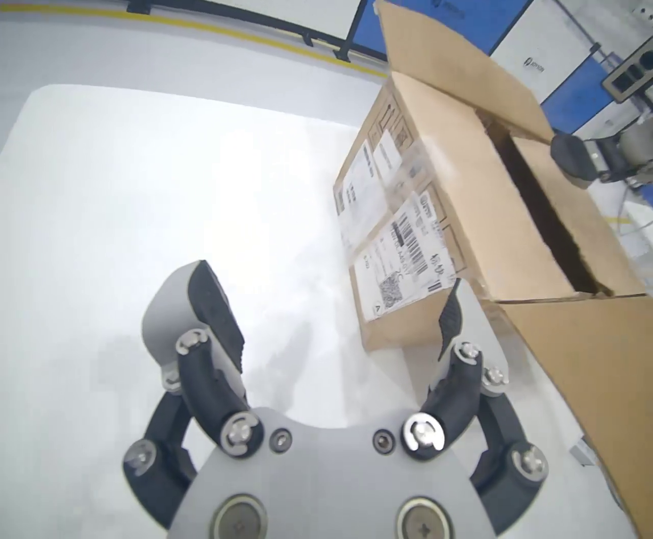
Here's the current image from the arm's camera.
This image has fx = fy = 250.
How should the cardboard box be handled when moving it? Hold it by its sturdy sides rather than by the loose flaps, and avoid crushing it.
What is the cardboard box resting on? The cardboard box is on a white table.
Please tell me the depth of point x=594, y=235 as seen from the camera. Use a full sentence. The distance between the camera and point x=594, y=235 comes out to 255 millimetres.
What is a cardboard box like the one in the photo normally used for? Packing, shipping or storing goods
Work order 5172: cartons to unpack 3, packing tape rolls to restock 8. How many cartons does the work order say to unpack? 3 cartons
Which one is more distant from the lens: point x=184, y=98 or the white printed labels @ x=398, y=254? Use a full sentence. Between point x=184, y=98 and the white printed labels @ x=398, y=254, the object deeper in the scene is point x=184, y=98.
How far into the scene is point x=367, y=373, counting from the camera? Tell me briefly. The depth of point x=367, y=373 is 258 millimetres.
